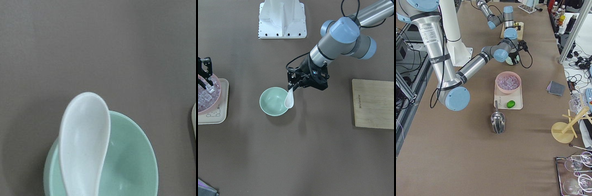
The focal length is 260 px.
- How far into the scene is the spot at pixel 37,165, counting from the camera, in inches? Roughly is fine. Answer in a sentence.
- The depth is 11 inches.
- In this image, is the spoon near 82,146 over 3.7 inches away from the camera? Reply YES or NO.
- YES.
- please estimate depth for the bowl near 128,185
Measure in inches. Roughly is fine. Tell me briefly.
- 12 inches, roughly.
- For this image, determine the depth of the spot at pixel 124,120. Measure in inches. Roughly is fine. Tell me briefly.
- Somewhere near 11 inches.
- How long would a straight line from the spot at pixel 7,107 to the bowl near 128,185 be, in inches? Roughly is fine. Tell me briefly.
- Straight line: 7 inches.
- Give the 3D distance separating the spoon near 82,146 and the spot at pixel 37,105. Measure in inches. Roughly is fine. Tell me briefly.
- Approximately 5 inches.
